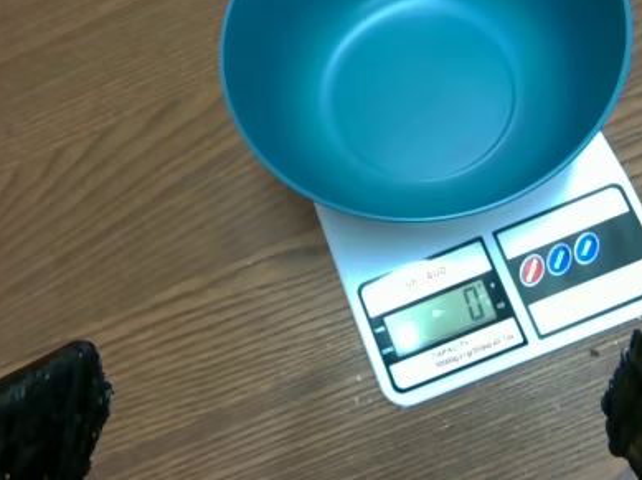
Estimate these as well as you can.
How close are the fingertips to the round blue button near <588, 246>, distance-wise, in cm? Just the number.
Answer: 20.0
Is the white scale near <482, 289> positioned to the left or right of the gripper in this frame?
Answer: right
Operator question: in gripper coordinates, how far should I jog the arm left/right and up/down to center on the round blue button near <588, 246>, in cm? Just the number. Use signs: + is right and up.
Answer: 10.9, -7.1
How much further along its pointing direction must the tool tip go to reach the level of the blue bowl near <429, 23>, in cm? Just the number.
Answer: 22.9
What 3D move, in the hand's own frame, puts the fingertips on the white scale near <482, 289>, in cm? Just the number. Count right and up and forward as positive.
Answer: 5.7, -9.1, 14.4
